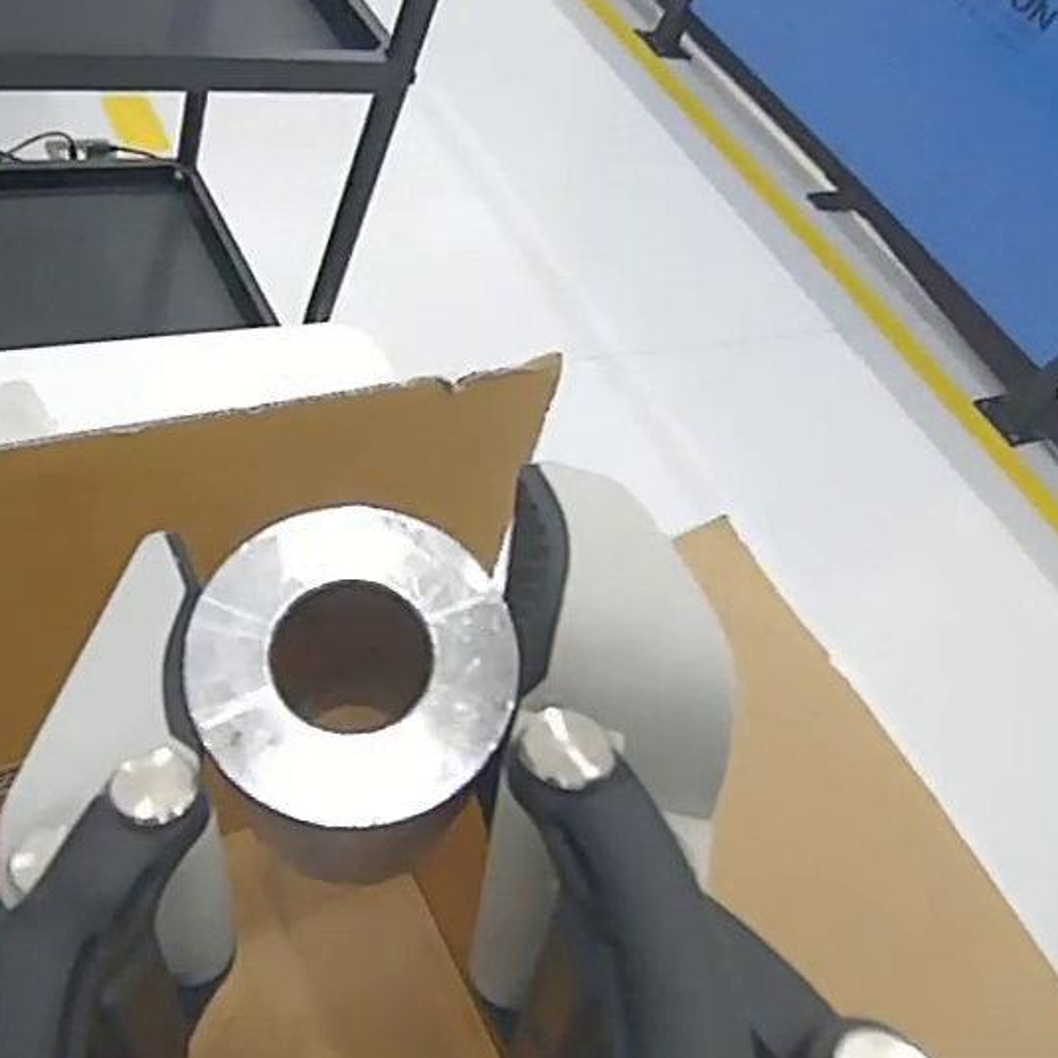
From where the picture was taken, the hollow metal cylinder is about 10.5 cm away.
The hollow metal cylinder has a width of 3.6 cm.
